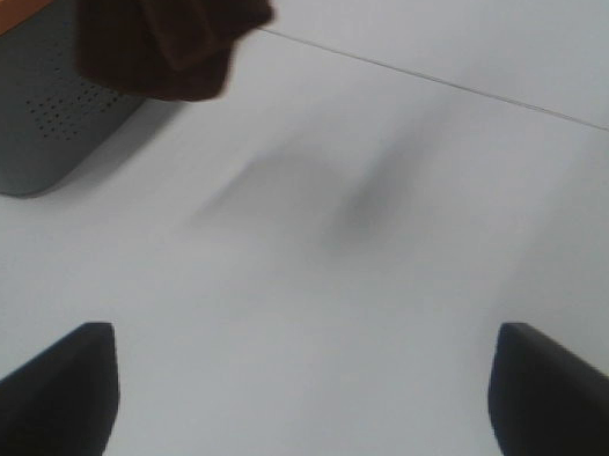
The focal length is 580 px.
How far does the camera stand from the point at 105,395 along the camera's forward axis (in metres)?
0.12

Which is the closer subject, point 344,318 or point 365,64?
point 344,318

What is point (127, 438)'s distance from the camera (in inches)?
13.99

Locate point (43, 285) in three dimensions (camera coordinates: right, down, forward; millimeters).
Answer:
(-194, 43, 435)

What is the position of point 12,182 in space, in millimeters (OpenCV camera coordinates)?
(-234, -37, 467)

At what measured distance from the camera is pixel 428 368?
1.213 feet

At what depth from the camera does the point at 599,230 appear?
0.43 meters

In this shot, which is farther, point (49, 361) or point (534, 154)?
point (534, 154)

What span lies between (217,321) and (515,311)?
0.20m

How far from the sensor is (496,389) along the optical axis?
11.9cm

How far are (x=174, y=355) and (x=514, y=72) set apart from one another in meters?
0.41

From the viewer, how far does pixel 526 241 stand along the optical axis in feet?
1.40

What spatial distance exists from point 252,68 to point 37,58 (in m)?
0.23

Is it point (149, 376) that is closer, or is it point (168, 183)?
point (149, 376)

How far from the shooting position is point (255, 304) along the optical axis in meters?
0.41

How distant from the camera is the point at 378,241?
438 mm

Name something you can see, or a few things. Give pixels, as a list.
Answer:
- towel [164,14]

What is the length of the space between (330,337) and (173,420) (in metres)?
0.11
